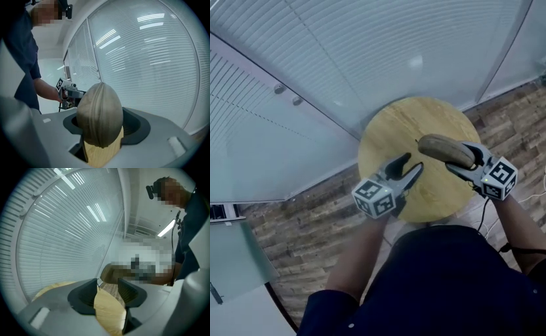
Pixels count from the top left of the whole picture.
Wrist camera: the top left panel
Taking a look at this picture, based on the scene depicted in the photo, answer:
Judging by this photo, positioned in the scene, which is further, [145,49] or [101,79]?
[101,79]

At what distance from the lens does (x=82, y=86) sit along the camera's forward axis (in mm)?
1015

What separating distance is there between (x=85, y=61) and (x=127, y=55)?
27.31 inches

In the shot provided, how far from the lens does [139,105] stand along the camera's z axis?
1.385ft

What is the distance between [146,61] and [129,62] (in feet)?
0.48

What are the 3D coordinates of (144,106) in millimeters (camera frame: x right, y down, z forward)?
(388, 229, 397)

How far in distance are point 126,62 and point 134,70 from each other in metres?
0.11

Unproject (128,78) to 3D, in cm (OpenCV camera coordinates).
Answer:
(21.9, -5.2, 45.3)

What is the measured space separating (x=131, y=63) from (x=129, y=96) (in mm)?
326

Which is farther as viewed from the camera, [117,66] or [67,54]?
[67,54]

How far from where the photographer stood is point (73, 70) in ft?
3.84

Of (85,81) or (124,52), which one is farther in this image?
(85,81)

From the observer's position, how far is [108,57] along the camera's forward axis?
0.53 m

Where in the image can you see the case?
(100, 114)

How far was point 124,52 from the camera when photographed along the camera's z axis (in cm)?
42.0

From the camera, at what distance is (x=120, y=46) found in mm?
416

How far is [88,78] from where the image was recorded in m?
0.82

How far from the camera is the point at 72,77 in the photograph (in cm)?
134.2
